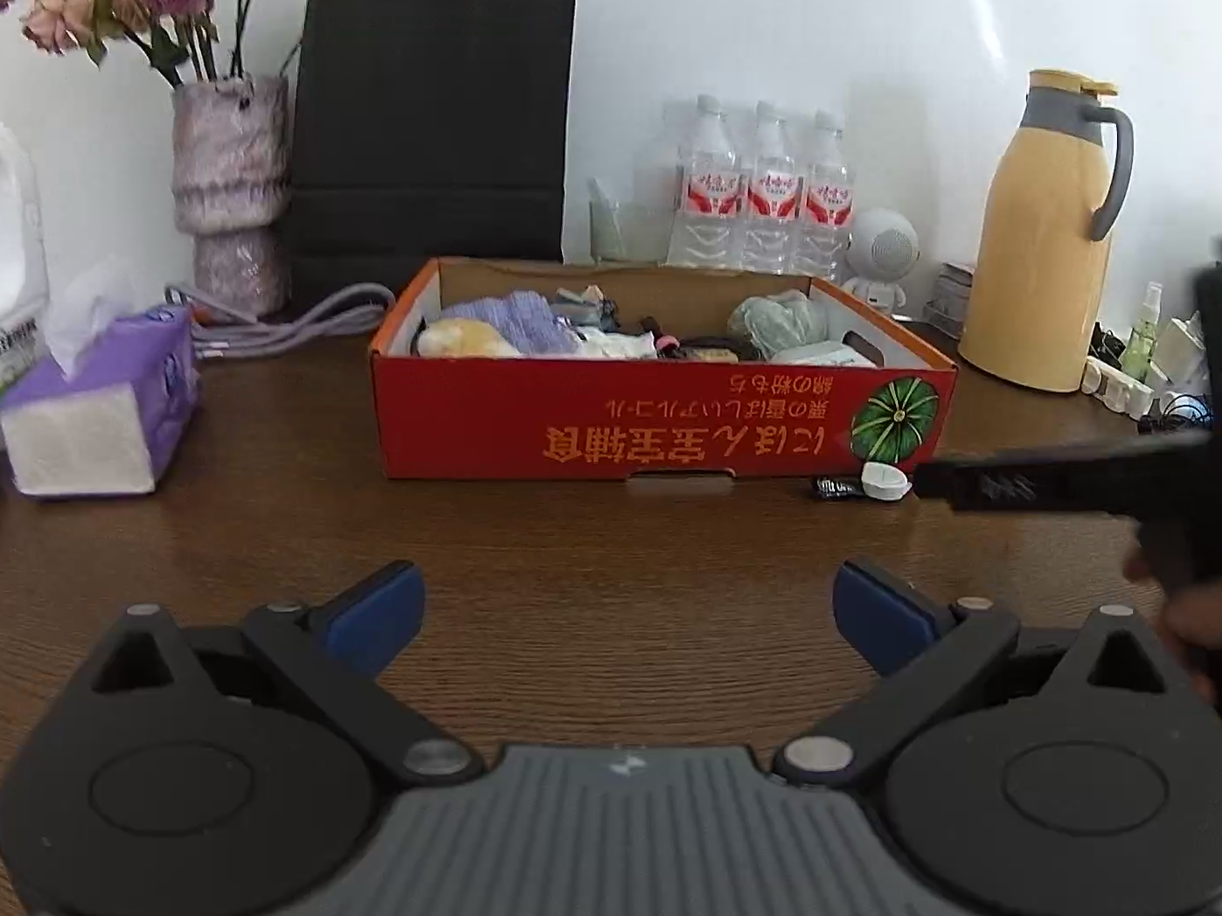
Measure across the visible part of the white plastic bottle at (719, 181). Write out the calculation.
True size ≈ 5.9 cm
Endpoints: (680, 180), (741, 182)
Size in pixels = √((741 - 680)² + (182 - 180)²) = 61 px
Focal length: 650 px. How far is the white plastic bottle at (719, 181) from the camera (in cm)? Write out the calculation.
Distance from the camera = focal length · true size / size in pixels = 650 · 5.9 / 61 = 62.9 cm
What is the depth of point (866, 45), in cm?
60.1
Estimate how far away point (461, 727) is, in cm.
19.0
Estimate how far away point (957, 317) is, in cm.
66.6
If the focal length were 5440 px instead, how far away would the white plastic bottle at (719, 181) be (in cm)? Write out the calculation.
Distance from the camera = focal length · true size / size in pixels = 5440 · 5.9 / 61 = 526.2 cm
